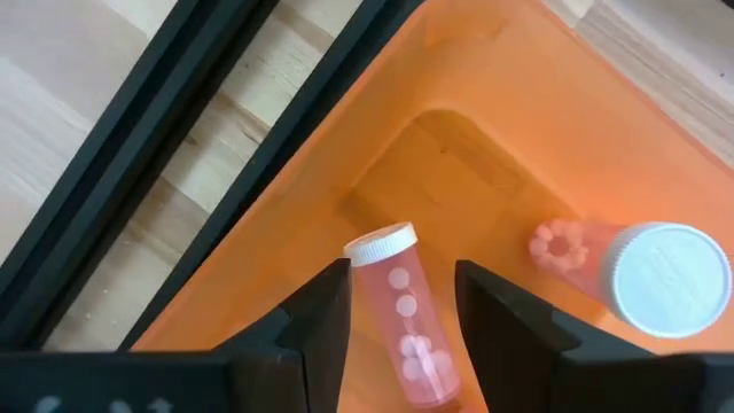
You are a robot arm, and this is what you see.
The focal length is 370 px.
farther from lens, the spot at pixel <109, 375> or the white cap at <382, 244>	The white cap at <382, 244>.
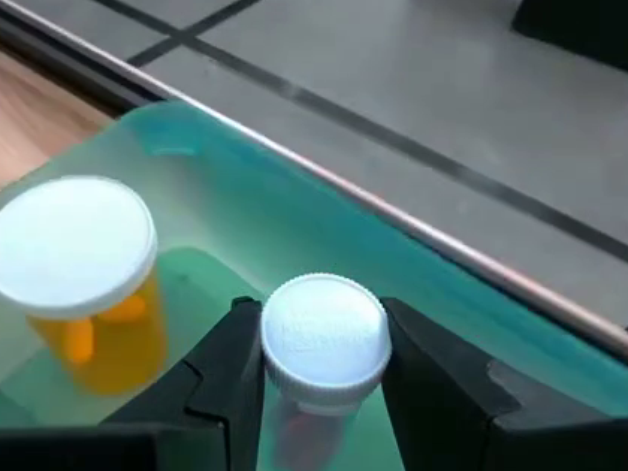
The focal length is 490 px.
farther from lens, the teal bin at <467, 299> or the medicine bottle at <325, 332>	The teal bin.
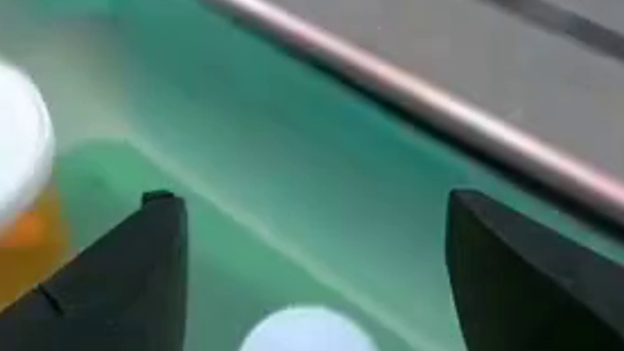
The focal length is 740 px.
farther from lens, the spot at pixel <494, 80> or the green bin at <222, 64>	The spot at pixel <494, 80>.
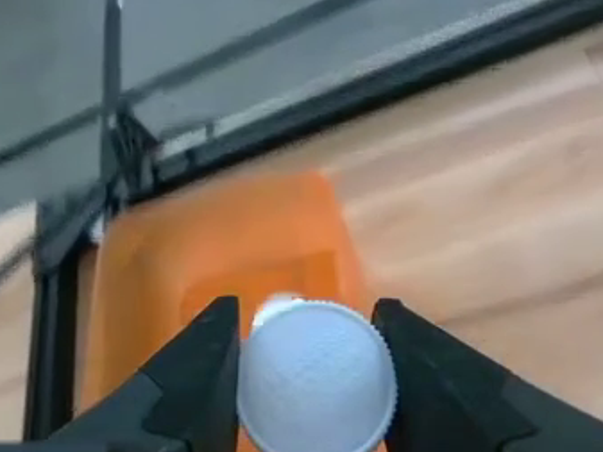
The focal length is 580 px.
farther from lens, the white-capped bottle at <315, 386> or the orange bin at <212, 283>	The orange bin.
